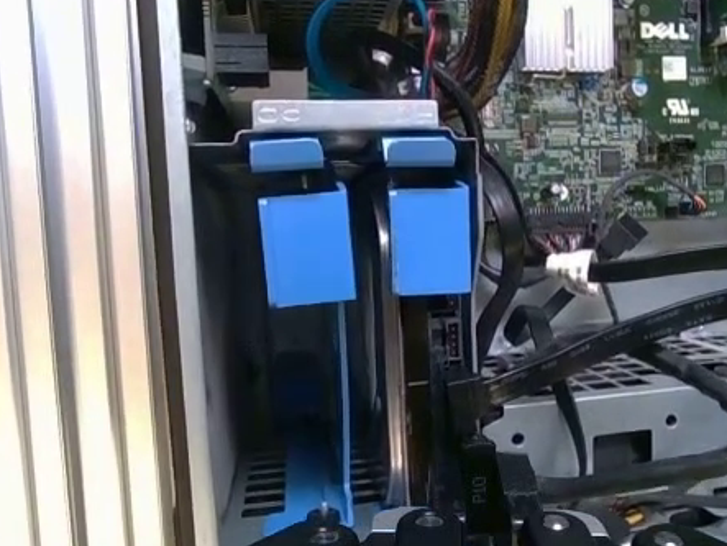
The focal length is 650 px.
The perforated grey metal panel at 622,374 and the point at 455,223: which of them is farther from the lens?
the perforated grey metal panel at 622,374
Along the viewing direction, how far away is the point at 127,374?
11.9 inches
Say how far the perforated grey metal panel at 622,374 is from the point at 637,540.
6.1 inches
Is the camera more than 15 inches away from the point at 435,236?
nope
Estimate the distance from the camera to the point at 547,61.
11.3 inches
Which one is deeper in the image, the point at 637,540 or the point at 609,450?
the point at 609,450
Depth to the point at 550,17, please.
11.2 inches
